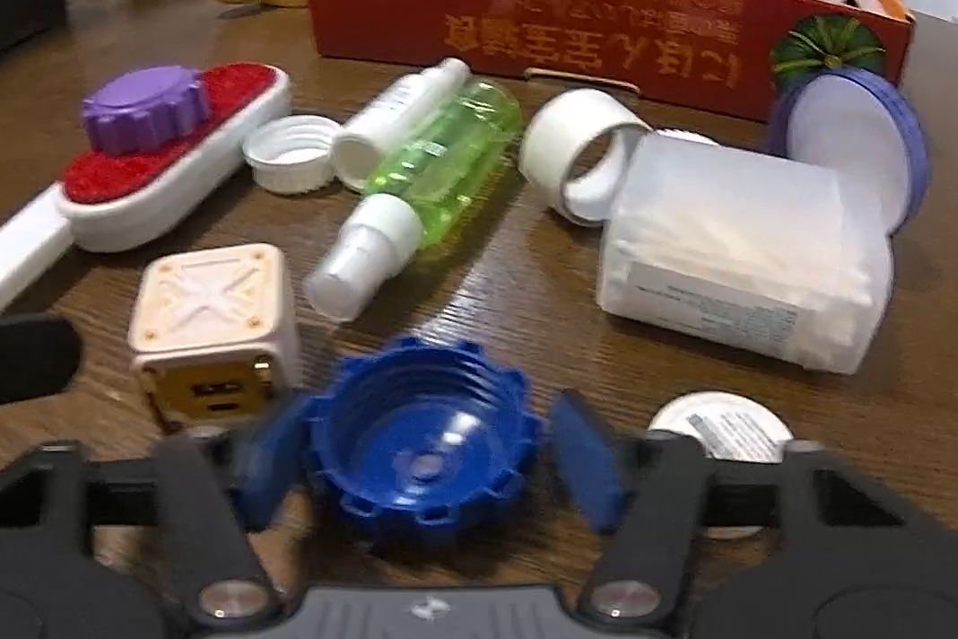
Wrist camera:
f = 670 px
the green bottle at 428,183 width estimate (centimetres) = 3.3
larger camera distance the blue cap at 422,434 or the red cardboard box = red cardboard box
